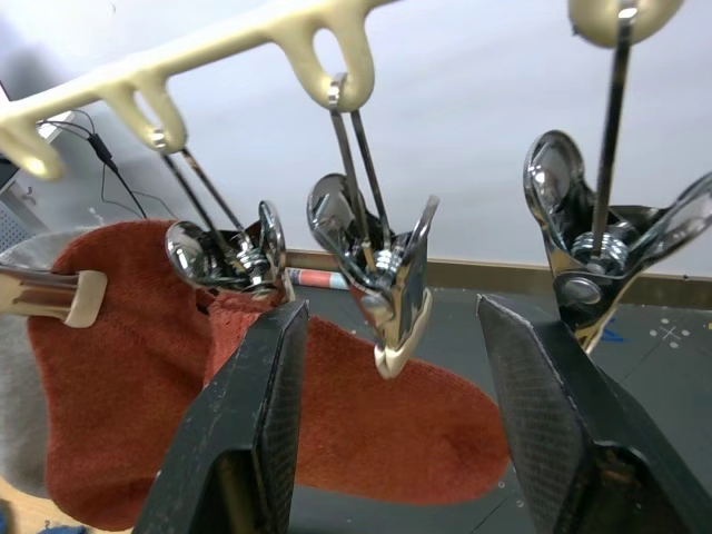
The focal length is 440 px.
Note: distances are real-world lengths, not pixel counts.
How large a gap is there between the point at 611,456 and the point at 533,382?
0.063ft

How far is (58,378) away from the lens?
152 mm

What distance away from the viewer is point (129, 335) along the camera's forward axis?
0.158m

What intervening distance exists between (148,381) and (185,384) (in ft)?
0.045

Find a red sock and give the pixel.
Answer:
(334,435)

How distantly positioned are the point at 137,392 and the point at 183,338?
1.10 inches

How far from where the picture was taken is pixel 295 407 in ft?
0.263

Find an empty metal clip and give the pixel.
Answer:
(384, 285)

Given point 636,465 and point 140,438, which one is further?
point 140,438

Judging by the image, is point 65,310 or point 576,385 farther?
point 65,310

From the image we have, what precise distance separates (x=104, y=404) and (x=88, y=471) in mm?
31

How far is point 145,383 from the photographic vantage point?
0.166 metres

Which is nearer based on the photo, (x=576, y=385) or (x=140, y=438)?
(x=576, y=385)

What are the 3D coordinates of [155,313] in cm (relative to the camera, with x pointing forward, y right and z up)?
(15.9, -7.4, -1.7)

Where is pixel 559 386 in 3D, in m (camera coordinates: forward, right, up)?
(0.067, 0.031, -0.019)

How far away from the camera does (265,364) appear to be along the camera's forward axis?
0.072 meters

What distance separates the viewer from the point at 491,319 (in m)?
0.099

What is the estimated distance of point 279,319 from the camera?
0.283 feet

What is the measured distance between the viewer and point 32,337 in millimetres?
144
